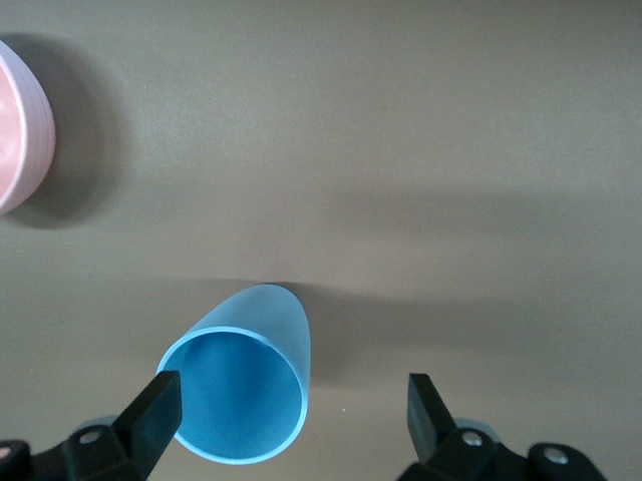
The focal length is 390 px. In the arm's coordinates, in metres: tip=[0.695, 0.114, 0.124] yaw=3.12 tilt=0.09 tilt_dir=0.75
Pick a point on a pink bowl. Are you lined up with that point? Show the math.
Pink bowl: at (27, 132)
Going straight down, the gripper lands at: (318, 292)
Error right in the image: about -0.160 m
Error up in the image: about 0.113 m
Image right, in the arm's axes = (cos(yaw), sin(yaw)) = (cos(3.12), sin(3.12)) = (-1.000, 0.022)
Image up, in the arm's axes = (-sin(yaw), cos(yaw)) = (-0.022, -1.000)
Move = error right * image right + error up * image up = -0.160 * (-1.000, 0.022) + 0.113 * (-0.022, -1.000) = (0.158, -0.117) m
New position = tip + move = (0.695, 0.114) + (0.158, -0.117) = (0.853, -0.003) m
Distance to move = sqrt(0.158^2 + (-0.117)^2) = 0.197 m
Lined up (within 0.02 m)? 0.197 >= 0.02, so no
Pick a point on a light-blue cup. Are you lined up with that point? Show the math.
Light-blue cup: at (242, 361)
Going straight down, the gripper lands at: (318, 292)
Error right in the image: about -0.052 m
Error up in the image: about -0.042 m
Image right, in the arm's axes = (cos(yaw), sin(yaw)) = (cos(3.12), sin(3.12)) = (-1.000, 0.022)
Image up, in the arm's axes = (-sin(yaw), cos(yaw)) = (-0.022, -1.000)
Move = error right * image right + error up * image up = -0.052 * (-1.000, 0.022) + (-0.042) * (-0.022, -1.000) = (0.053, 0.041) m
New position = tip + move = (0.695, 0.114) + (0.053, 0.041) = (0.748, 0.155) m
Distance to move = sqrt(0.053^2 + 0.041^2) = 0.067 m
Lined up (within 0.02 m)? 0.067 >= 0.02, so no
